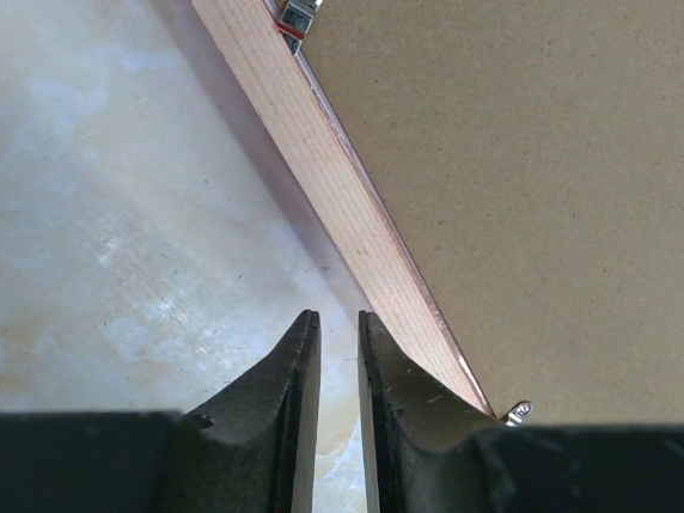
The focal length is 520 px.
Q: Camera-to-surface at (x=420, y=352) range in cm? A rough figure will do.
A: It's roughly 18 cm from the lens.
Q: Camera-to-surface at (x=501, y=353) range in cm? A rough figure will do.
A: It's roughly 19 cm from the lens.
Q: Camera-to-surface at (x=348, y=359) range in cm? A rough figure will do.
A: It's roughly 19 cm from the lens.
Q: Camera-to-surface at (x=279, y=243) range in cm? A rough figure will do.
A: It's roughly 17 cm from the lens.
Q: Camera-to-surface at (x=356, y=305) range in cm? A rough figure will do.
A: It's roughly 18 cm from the lens.
